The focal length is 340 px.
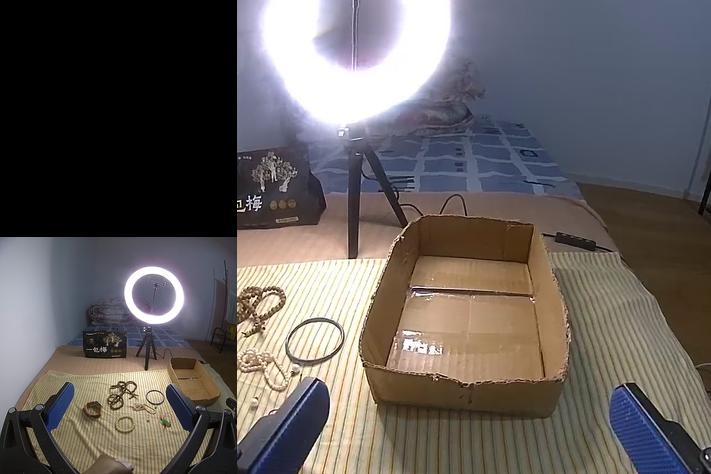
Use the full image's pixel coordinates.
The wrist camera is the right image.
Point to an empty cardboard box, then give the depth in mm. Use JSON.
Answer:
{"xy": [469, 322], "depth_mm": 368}

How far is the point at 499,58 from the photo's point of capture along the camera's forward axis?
1.567m

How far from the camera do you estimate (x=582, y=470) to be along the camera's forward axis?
0.221 m

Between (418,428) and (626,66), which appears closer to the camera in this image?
(418,428)

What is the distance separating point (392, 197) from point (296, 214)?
0.189 meters

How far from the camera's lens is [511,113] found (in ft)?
5.626

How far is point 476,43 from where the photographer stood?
60.01 inches

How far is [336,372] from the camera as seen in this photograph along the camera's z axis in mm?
295

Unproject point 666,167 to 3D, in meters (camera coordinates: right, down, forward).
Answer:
(1.199, -0.473, 1.847)

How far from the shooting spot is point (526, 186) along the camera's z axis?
2.660 feet

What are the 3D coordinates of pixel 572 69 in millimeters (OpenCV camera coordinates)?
(518, -903, 1591)

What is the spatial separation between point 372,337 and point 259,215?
42.6 cm

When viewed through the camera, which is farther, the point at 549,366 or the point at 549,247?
the point at 549,247

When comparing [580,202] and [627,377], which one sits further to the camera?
[580,202]

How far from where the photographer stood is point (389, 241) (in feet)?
1.763

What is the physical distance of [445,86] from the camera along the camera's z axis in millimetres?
1131

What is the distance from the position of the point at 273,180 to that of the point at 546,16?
156.6 cm

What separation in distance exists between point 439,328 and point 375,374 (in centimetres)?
12.7
